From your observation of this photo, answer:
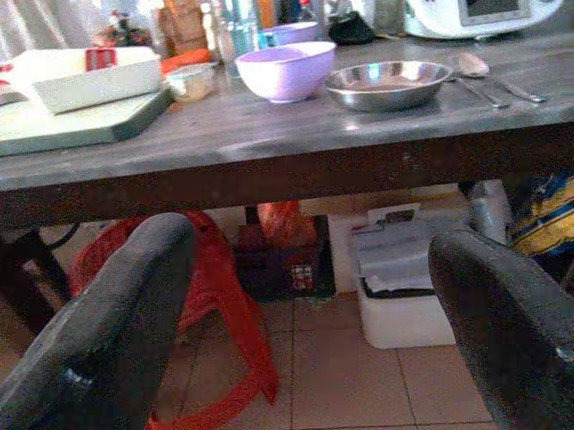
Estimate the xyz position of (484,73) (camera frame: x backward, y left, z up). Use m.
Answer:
(-0.493, -0.263, 0.192)

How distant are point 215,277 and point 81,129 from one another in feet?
1.134

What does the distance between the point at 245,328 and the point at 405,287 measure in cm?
37.7

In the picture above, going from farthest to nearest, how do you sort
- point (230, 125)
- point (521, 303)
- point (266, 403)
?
1. point (266, 403)
2. point (230, 125)
3. point (521, 303)

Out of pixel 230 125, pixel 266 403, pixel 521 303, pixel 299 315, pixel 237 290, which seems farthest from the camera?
pixel 299 315

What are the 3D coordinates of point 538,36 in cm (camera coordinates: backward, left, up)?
(-67.0, -45.5, 33.0)

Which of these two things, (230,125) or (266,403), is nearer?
(230,125)

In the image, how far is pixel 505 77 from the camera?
48.7 cm

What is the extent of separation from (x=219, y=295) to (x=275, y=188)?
0.363m

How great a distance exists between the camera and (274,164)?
405 millimetres

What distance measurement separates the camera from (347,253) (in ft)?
3.528

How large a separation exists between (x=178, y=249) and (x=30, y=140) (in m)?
0.528

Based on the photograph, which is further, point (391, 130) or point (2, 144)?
point (2, 144)

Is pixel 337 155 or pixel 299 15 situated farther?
pixel 299 15

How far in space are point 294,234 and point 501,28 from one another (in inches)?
27.36

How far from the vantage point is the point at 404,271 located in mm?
856

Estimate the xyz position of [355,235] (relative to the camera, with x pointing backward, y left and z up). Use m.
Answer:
(-0.976, -0.172, -0.053)

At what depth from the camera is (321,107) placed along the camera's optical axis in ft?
1.572

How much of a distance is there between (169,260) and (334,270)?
3.521 ft

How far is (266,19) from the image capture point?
865mm

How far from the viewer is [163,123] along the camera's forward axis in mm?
530

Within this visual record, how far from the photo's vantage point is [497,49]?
2.055ft

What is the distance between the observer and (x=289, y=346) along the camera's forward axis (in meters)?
1.022
